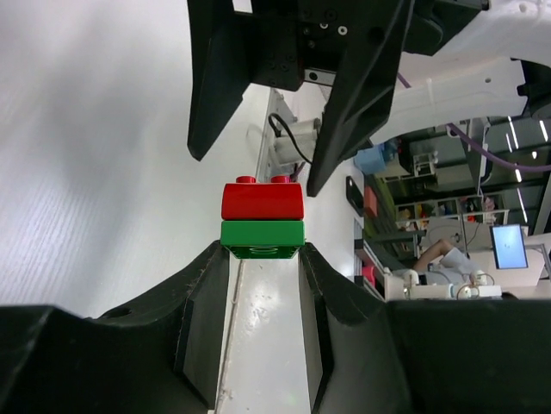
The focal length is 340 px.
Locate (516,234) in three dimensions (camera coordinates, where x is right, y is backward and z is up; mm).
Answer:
(1876, -2630, -211)

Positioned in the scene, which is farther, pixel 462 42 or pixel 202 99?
pixel 462 42

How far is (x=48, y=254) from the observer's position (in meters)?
0.24

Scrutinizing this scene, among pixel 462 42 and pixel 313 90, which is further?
pixel 313 90

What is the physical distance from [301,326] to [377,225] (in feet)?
12.12

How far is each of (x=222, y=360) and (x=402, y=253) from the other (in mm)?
3379

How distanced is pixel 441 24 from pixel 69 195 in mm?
314

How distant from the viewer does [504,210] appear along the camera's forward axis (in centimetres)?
485.3

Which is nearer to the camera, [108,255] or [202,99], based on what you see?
[202,99]

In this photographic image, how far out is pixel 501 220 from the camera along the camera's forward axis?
15.961 feet

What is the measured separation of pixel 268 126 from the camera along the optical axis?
0.57m

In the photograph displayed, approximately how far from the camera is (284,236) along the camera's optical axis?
129mm

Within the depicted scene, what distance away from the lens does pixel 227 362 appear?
393mm

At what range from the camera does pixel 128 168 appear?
1.016 ft

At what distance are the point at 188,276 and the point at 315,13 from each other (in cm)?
16.1

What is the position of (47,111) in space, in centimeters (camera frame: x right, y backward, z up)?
(-17.4, -25.1, 7.2)

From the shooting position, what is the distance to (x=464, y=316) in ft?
0.11
